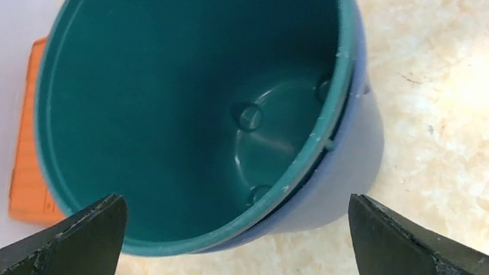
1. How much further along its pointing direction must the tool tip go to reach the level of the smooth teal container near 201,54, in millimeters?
The smooth teal container near 201,54: 286 millimeters.
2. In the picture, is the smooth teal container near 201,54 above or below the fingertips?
In the picture, the smooth teal container near 201,54 is above the fingertips.
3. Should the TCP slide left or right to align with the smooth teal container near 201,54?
It's left for the smooth teal container near 201,54.
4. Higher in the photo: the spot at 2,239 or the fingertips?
In the photo, the fingertips appear higher than the spot at 2,239.
